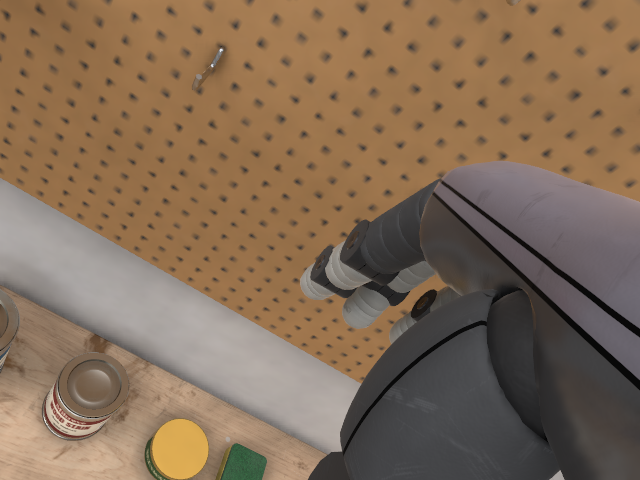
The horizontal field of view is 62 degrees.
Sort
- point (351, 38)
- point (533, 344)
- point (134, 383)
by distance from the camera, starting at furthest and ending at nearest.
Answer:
point (134, 383) → point (351, 38) → point (533, 344)

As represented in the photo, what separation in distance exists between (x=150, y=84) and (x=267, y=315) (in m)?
0.330

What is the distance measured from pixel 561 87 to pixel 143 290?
587 mm

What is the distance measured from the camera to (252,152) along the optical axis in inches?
20.84

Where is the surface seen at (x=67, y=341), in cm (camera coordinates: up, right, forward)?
(-15.8, -39.3, 82.6)

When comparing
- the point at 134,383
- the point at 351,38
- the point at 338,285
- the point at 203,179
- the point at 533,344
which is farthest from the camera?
the point at 134,383

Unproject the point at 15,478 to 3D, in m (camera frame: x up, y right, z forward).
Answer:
(-0.312, -0.398, 0.693)

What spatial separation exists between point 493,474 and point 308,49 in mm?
421

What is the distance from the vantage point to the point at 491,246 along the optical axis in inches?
3.49

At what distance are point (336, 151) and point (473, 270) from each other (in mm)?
425

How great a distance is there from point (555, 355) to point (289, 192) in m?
0.499

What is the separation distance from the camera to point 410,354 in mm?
81

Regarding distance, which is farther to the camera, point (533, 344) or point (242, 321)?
point (242, 321)

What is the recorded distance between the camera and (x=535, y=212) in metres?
0.084

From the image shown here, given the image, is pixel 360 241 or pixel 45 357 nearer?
pixel 360 241

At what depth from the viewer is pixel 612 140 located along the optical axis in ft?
1.463

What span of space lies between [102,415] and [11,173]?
1.074 ft

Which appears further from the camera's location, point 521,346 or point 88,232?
point 88,232

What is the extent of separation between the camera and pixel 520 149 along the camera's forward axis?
468 millimetres

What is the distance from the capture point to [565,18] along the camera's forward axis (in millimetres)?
391

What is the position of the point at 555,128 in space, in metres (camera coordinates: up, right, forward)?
(0.094, 0.199, 0.449)

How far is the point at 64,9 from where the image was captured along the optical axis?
46.7 centimetres

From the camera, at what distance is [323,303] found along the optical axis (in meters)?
0.661
